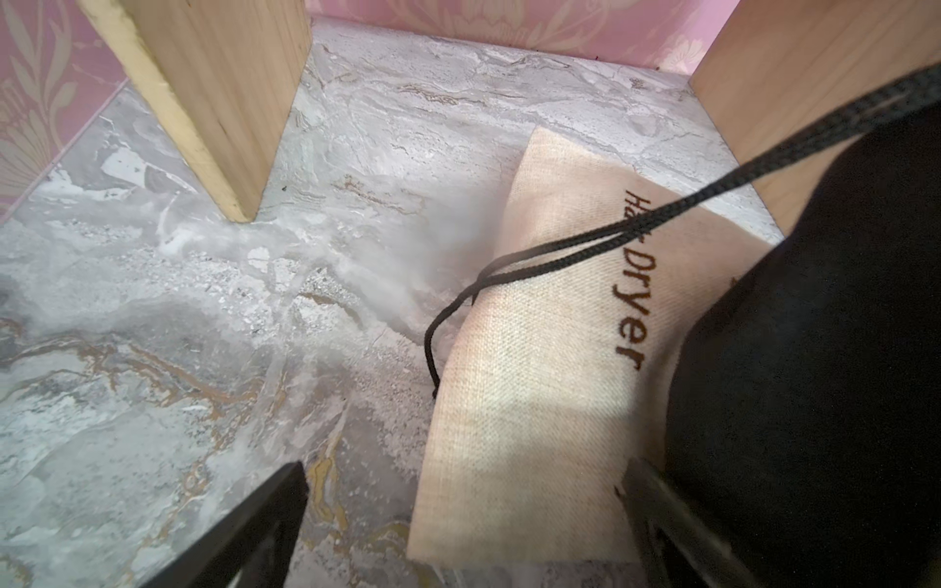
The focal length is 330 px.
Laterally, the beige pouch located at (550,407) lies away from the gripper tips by 0.026 m right.
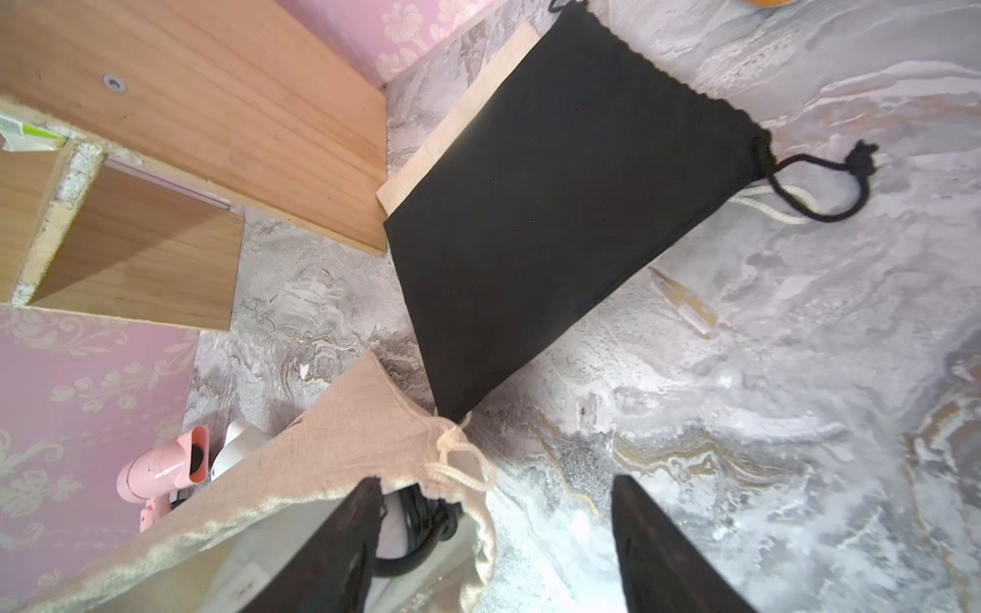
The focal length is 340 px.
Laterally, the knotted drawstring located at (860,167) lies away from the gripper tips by 0.174 m right.
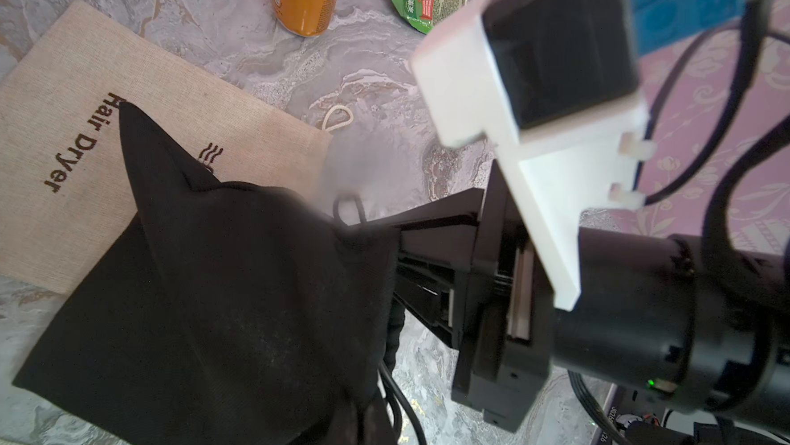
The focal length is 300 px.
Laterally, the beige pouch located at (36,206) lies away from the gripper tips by 0.242 m left.
